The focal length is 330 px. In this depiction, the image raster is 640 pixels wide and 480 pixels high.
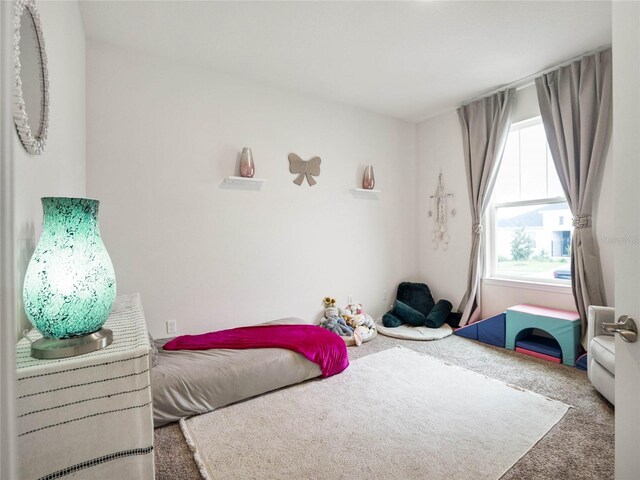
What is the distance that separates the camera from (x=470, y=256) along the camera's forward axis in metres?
3.88

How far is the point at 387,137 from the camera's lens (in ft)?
14.2

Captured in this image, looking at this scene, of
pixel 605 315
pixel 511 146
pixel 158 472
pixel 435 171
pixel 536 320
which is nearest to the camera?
pixel 158 472

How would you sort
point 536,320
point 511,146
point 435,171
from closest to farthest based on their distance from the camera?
point 536,320
point 511,146
point 435,171

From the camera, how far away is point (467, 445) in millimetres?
1761

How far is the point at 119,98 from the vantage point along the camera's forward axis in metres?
2.70

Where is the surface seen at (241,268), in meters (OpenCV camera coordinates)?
(-0.78, 0.28, 3.25)

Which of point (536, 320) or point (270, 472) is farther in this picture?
point (536, 320)

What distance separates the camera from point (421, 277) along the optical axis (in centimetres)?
456

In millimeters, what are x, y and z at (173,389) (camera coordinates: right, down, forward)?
(-905, 924, 2023)

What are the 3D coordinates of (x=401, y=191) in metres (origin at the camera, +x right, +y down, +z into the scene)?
(1.11, -0.66, 4.46)

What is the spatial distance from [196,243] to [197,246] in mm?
29

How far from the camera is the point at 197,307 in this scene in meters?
3.02

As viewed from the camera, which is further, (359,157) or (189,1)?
(359,157)

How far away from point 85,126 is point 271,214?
66.8 inches

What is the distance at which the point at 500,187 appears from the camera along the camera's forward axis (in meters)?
3.75

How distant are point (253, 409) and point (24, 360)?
156 cm

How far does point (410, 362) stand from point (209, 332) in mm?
1851

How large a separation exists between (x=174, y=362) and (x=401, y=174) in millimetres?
3521

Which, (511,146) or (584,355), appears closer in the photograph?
(584,355)

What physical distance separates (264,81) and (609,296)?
12.3ft

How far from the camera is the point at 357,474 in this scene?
5.12ft

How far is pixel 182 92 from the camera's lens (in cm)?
295
